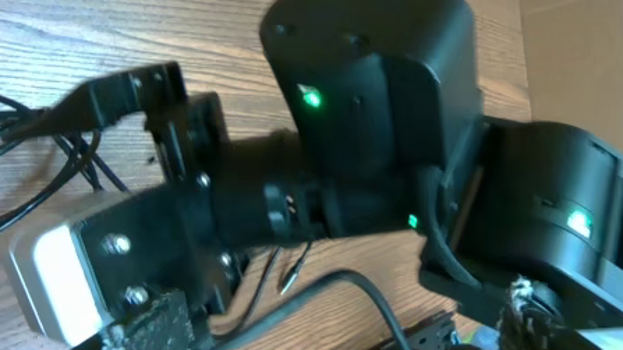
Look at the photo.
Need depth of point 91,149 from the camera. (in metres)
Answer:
Roughly 0.370 metres from the viewpoint.
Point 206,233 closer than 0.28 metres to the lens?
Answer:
yep
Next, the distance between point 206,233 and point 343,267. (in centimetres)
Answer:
I get 37.3 centimetres.
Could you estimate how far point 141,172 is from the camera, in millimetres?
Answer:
The camera is 408 millimetres from point 141,172.
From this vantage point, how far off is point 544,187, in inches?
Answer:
The depth is 6.5 inches.
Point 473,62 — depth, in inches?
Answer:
6.2 inches or so.
